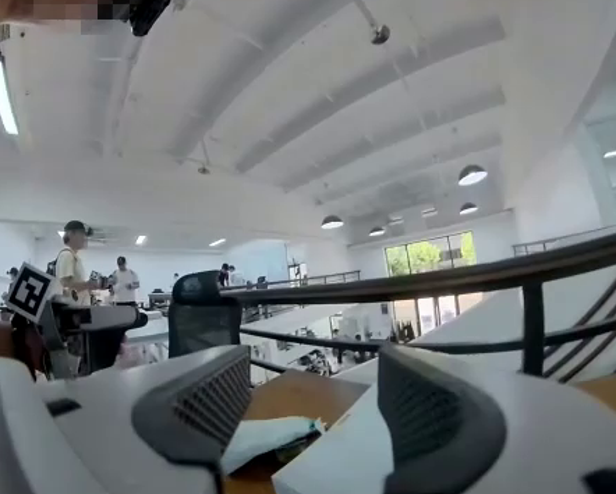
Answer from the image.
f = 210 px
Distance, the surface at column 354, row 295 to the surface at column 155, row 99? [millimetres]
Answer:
Estimated: 3511 millimetres.
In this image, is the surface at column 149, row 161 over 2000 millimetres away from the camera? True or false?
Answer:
true
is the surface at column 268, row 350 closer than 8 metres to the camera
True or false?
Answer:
true
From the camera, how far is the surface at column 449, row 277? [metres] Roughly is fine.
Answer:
It's roughly 0.53 metres from the lens.
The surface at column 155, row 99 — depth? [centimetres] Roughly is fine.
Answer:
The camera is 216 centimetres from the surface at column 155, row 99.
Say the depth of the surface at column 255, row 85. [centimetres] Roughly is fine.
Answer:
It's about 231 centimetres away.
